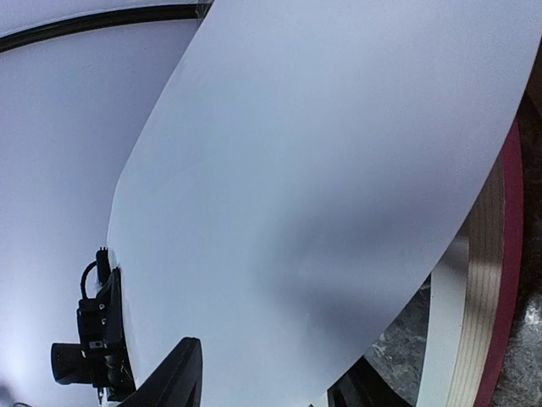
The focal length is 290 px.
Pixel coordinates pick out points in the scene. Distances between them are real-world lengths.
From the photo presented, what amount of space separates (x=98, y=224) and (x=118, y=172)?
4.94 inches

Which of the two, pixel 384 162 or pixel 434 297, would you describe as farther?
pixel 434 297

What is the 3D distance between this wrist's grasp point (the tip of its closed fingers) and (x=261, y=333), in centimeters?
3.2

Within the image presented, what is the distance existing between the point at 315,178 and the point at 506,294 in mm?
88

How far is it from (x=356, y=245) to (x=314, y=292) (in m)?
0.025

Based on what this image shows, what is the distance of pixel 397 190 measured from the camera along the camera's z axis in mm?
85

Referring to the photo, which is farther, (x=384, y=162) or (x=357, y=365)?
(x=384, y=162)

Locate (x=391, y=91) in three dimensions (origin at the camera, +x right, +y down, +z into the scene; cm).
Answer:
(4.6, -4.0, 9.1)

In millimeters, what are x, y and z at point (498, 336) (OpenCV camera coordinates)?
(87, 49, 75)

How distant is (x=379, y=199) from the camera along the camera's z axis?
0.091 m

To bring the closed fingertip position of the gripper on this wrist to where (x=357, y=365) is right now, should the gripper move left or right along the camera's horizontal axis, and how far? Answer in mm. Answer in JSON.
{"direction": "right", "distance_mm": 26}

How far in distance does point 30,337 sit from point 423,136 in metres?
0.859

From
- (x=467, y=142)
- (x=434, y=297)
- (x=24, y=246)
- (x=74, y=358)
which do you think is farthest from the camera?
(x=24, y=246)

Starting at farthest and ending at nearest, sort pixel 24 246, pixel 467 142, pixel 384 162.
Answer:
pixel 24 246
pixel 384 162
pixel 467 142

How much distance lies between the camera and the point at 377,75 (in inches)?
3.81

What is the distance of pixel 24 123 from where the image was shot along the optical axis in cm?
50.2

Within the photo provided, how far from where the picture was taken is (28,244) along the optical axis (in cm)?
52.2

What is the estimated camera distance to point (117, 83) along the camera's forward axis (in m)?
0.572

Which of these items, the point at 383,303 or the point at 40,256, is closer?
the point at 383,303

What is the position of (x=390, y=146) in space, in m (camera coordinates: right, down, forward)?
(0.043, -0.019, 0.090)

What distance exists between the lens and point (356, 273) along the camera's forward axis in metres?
0.092

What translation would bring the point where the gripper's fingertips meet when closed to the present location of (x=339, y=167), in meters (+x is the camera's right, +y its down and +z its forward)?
(0.028, -0.066, 0.014)

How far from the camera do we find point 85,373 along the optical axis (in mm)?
279

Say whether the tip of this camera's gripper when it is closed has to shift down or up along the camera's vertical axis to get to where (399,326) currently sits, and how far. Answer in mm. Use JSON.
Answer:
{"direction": "down", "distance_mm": 19}

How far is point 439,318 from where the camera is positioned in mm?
115

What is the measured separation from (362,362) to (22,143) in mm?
753

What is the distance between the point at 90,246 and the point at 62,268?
0.095 m
